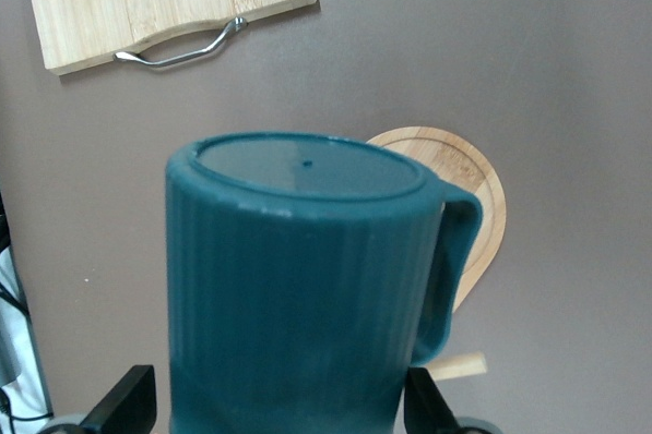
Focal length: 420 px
1. Relative to the gripper, where exactly is the cup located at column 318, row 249: left/right, above/below, ahead/behind? No need to be exact.
1 cm right, 6 cm up and 6 cm back from the fingertips.
